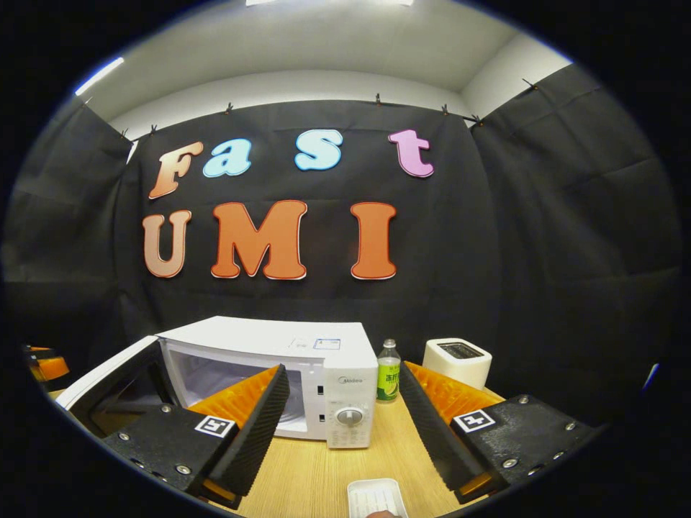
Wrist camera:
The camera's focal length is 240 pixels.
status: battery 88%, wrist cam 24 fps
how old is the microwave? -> Can't tell from the photo.
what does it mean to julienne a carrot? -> Cut it into thin matchsticks.
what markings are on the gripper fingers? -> Each one has a square black-and-white fiducial-style tag on it.
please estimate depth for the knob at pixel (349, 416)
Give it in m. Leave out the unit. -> 0.267
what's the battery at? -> 88%
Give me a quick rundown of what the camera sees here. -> A fisheye view shows a wooden table with an open white microwave, a bottle with a green label, a white rounded appliance and a small white dish. Black cloth hangs behind it with big colourful letters reading "Fast UMI". Two gripper fingers with orange parts reach in from the bottom.
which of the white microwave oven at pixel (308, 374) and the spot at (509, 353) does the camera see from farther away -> spot at (509, 353)
